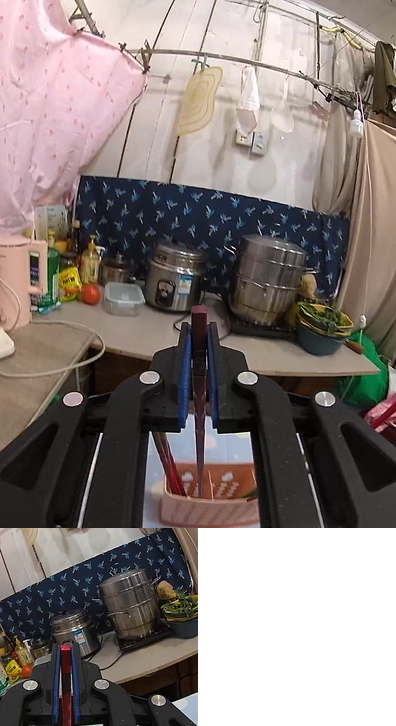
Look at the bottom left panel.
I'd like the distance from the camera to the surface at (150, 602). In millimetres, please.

About 883 mm from the camera.

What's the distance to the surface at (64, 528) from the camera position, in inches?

Close to 47.8 in.

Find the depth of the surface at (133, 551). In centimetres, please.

Roughly 114.5 cm.

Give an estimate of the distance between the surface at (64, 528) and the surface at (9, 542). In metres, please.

roughly 0.472 m

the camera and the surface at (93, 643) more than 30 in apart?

Yes

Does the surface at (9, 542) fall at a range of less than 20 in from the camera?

No

